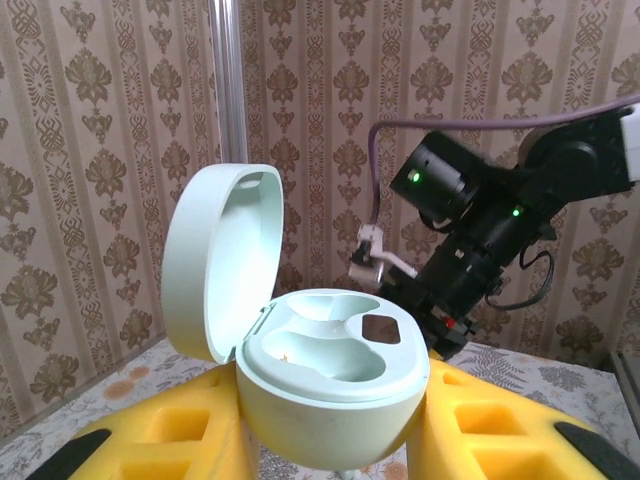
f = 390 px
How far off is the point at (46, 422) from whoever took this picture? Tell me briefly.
20 inches from the camera.

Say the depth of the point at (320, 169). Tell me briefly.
Around 30 inches.

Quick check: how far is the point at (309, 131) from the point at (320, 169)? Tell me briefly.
Roughly 3 inches.

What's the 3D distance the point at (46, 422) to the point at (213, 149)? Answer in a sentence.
I get 21 inches.

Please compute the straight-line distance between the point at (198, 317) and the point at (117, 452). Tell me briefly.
Close to 1 inch.

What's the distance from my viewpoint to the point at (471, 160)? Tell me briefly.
Roughly 13 inches from the viewpoint.

